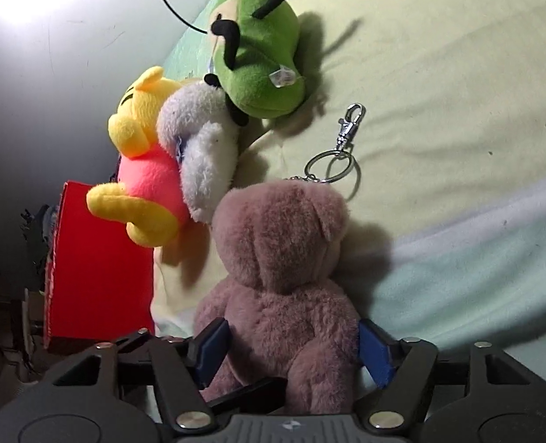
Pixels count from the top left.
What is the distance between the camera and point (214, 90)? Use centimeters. 25
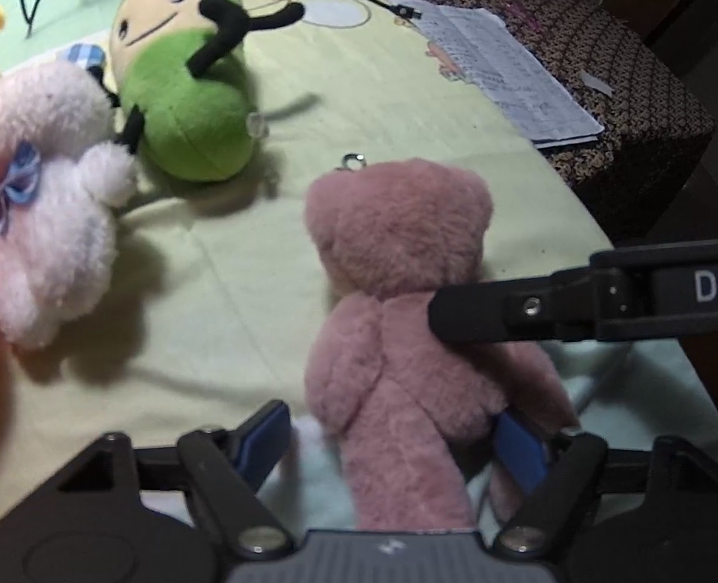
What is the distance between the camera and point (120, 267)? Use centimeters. 18
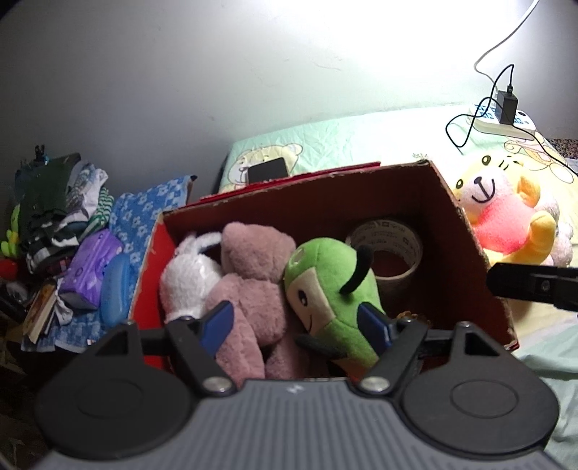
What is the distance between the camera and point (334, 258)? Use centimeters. 21
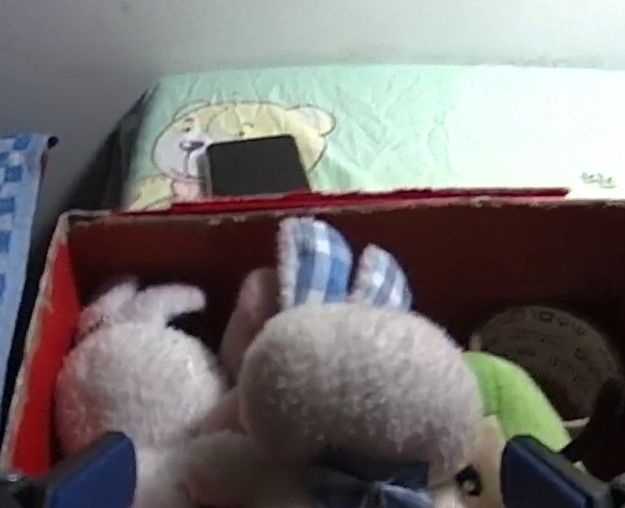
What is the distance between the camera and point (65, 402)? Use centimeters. 25
